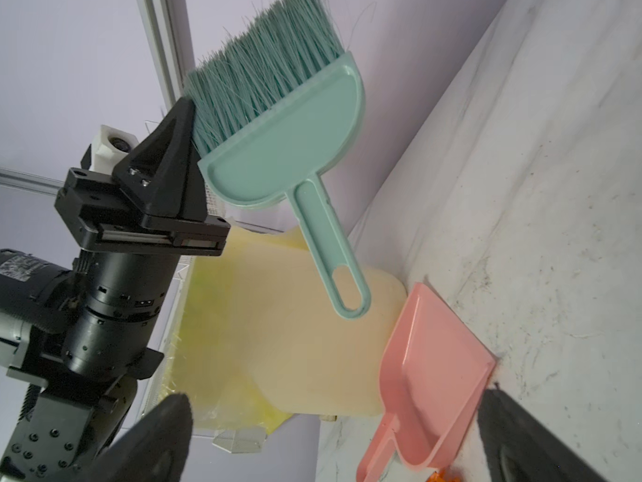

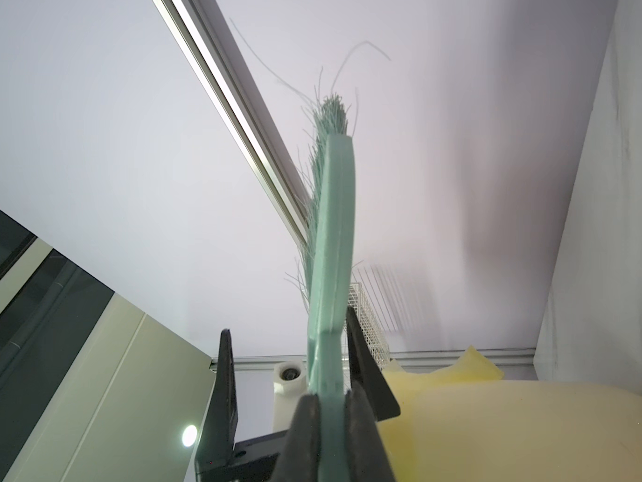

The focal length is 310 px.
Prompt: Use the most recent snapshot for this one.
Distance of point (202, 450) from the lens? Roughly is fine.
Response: Its depth is about 206 mm.

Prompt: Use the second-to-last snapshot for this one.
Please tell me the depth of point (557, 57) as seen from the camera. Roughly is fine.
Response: Roughly 233 mm.

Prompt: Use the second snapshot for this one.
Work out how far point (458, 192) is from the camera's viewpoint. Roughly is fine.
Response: The depth is 447 mm.

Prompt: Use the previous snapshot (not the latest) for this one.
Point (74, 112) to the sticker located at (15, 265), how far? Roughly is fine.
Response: 500 mm or so.

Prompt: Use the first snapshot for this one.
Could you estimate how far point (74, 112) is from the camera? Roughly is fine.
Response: It's roughly 601 mm from the lens.

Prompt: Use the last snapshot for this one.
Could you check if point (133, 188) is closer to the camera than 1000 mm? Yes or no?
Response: yes

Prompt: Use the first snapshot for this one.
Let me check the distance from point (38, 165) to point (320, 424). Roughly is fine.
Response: That's roughly 908 mm.

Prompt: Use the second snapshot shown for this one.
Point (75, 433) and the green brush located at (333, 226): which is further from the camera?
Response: Point (75, 433), I'd say.

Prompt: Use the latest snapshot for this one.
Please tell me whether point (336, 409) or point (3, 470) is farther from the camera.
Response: It would be point (3, 470).

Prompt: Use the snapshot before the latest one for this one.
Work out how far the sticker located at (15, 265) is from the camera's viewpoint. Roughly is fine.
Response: I'd say 239 mm.

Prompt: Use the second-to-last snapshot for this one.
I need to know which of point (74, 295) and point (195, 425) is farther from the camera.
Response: Point (195, 425) lies farther out.

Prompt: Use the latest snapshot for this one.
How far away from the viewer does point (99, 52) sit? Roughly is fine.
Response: Estimated at 365 mm.

